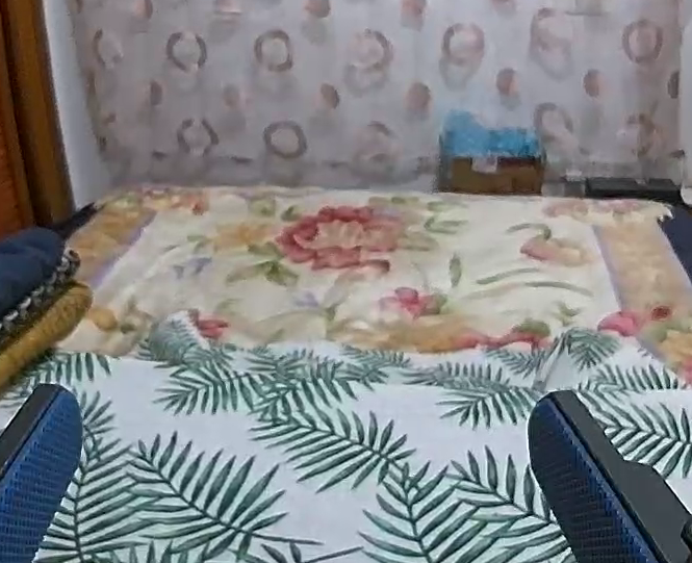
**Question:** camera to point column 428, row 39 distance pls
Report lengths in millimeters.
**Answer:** Around 1918 mm.

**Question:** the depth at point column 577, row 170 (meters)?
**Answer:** 1.992 m or so.

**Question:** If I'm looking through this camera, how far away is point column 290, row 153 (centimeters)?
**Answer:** 214.4 cm.

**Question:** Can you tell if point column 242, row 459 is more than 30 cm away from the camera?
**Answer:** Yep

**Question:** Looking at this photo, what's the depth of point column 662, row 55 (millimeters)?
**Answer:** I'd say 1787 mm.

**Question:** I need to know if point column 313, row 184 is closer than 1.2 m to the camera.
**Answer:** Nope

